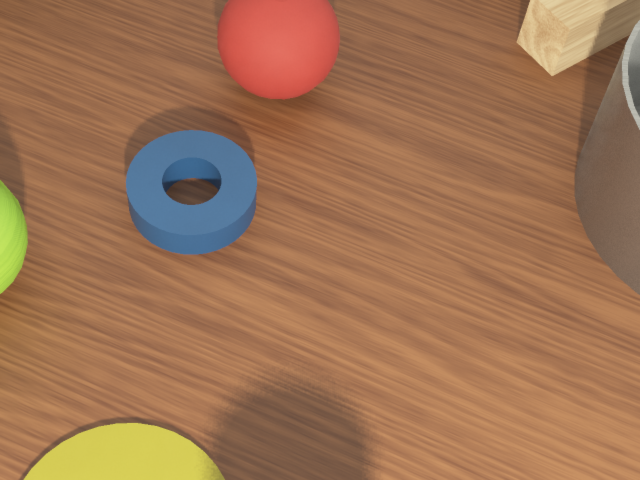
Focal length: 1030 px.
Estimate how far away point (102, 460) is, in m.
0.481
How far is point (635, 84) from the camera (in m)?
0.605
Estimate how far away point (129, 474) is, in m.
0.479
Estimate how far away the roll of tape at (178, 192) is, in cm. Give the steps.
Real size ≈ 6.9 cm
Edges: (127, 192), (256, 192)
Size in the image = 256 - 127 = 129 px
Distance from the camera = focal length * real size / size in the image = 1030 * 6.9 / 129 = 55.1 cm
